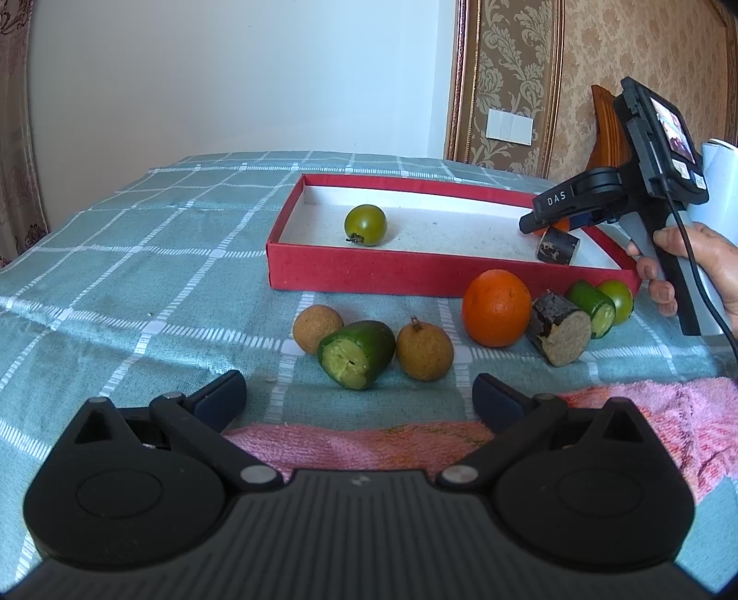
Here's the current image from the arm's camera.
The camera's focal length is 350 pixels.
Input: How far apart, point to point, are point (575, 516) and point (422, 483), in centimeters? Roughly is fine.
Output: Just about 3 cm.
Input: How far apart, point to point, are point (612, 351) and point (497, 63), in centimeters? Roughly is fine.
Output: Just about 90 cm.
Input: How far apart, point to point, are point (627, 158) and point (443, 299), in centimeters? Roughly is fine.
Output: Just about 128 cm.
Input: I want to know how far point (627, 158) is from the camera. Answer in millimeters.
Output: About 920 mm.
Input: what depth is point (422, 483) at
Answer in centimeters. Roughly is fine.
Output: 6 cm.
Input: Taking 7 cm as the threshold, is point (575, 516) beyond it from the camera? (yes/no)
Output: no
